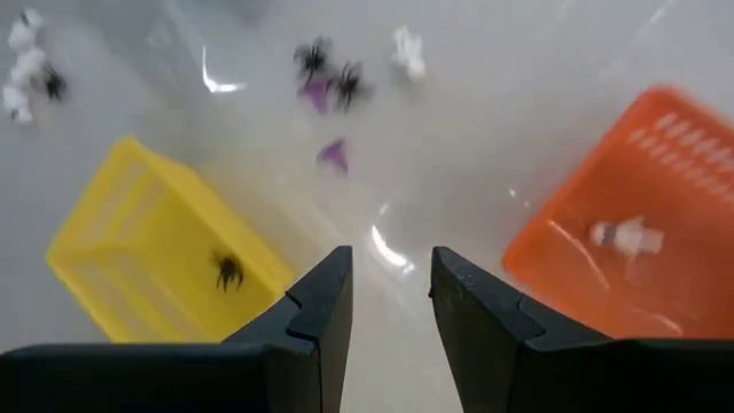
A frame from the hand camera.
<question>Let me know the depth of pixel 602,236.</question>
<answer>about 21.4 centimetres</answer>
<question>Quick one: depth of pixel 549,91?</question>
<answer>about 23.1 centimetres</answer>
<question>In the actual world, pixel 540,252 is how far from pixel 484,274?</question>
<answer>about 16.5 centimetres</answer>
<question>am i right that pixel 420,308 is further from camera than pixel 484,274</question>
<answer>yes</answer>
